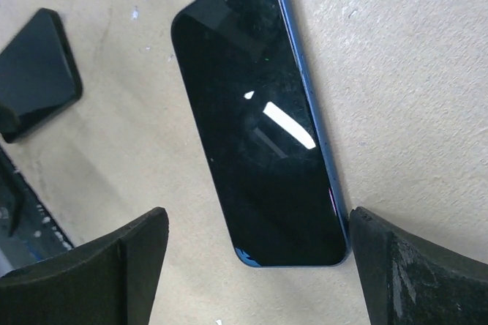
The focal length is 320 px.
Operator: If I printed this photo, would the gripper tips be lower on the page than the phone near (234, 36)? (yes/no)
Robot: yes
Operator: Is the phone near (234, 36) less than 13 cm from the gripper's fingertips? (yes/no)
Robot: yes
